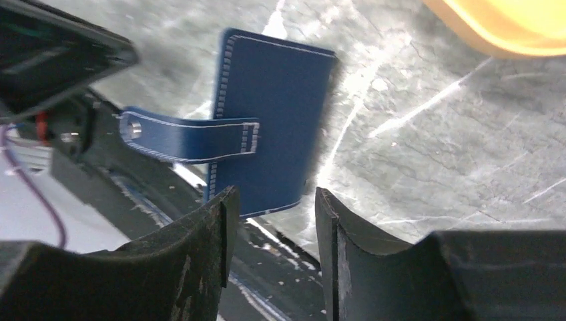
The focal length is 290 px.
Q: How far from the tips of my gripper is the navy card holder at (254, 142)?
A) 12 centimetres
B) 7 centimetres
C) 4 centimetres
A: C
